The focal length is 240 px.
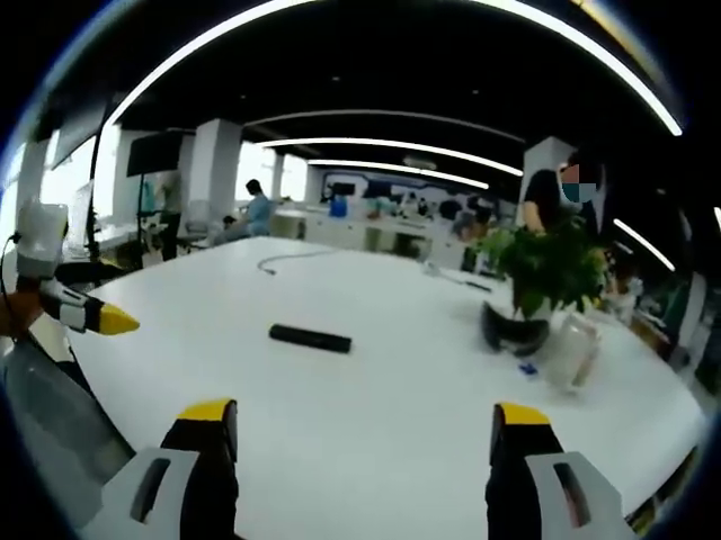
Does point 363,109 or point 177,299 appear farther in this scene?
point 363,109

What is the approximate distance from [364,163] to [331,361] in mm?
5064

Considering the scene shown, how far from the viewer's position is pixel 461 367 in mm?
384

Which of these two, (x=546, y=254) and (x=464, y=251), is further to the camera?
(x=464, y=251)

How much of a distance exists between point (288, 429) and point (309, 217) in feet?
9.155

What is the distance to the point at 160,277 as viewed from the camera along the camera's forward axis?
1.853 ft

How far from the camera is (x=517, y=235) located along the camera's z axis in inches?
18.97

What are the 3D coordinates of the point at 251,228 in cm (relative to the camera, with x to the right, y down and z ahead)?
(-120.9, -66.5, 235.2)

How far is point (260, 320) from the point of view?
45.2cm

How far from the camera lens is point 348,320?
19.95 inches

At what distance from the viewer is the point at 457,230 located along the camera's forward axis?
2.747 meters

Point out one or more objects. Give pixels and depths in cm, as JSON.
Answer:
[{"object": "remote control", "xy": [310, 338], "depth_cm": 40.2}, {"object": "white bench", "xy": [373, 440], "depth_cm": 23.6}]

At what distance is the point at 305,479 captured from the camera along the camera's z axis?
0.574ft

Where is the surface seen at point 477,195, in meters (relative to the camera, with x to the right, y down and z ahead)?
(2.221, -1.834, 3.980)

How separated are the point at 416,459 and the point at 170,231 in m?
2.561

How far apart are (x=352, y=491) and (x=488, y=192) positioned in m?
4.963

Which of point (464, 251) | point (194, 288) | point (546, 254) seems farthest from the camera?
point (464, 251)

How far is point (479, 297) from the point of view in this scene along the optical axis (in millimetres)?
759
